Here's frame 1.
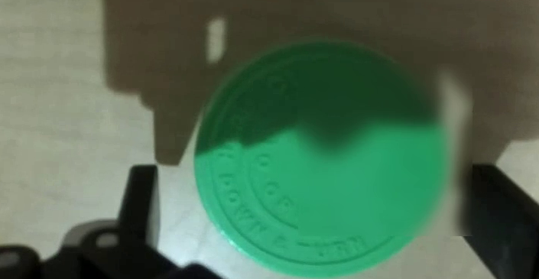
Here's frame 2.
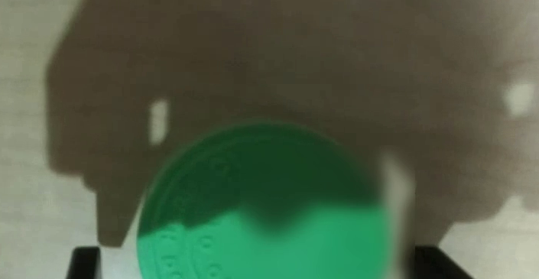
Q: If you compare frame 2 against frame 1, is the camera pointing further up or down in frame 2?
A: up
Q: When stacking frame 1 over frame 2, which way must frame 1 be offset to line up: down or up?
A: down
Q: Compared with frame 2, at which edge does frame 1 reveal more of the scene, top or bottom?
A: bottom
